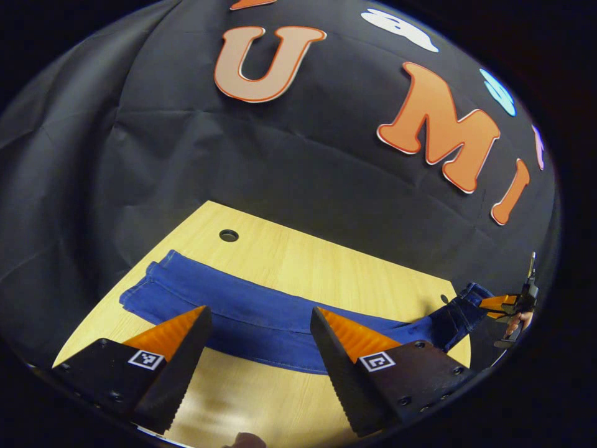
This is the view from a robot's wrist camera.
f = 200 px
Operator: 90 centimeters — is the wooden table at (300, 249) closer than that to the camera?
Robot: Yes.
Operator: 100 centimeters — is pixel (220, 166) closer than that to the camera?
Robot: Yes.
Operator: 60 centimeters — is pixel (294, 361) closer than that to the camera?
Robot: Yes.
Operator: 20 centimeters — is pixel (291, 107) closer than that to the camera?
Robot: No.
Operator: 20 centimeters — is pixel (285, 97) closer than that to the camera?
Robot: No.
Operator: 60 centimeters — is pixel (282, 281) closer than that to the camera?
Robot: Yes.
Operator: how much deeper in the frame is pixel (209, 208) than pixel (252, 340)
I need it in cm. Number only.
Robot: 33.2
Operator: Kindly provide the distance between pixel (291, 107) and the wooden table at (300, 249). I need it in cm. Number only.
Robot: 44.9
